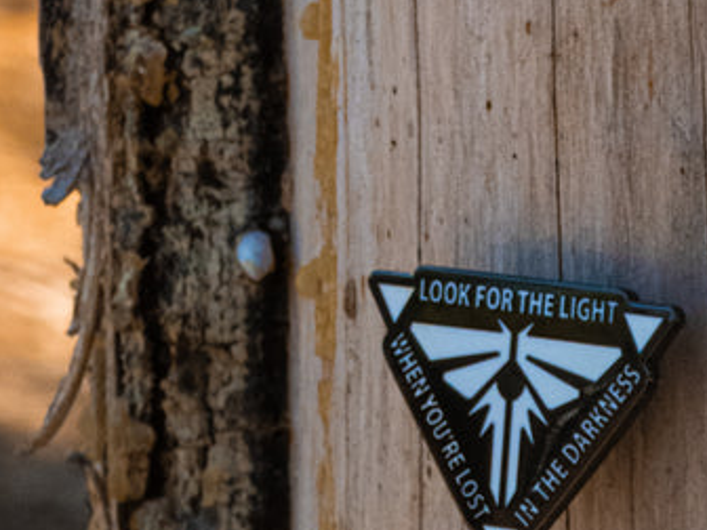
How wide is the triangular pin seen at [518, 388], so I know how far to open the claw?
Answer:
28 millimetres
